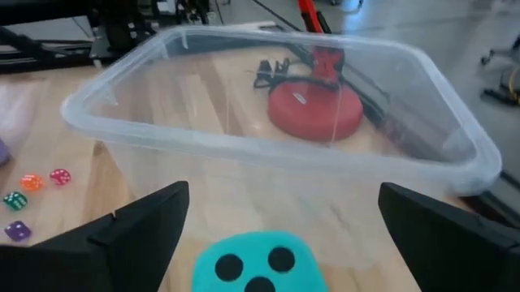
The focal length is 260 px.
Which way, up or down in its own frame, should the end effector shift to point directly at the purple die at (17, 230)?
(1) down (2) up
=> 1
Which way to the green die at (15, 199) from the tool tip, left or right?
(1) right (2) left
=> 2
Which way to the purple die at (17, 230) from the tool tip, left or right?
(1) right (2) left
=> 2
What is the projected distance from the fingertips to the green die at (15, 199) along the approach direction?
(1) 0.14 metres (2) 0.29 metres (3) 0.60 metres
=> 1
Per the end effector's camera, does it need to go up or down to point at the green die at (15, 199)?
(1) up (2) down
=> 2
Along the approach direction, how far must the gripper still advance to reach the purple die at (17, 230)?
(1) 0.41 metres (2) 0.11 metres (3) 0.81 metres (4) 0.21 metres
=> 2
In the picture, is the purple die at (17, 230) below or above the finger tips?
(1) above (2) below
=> 2
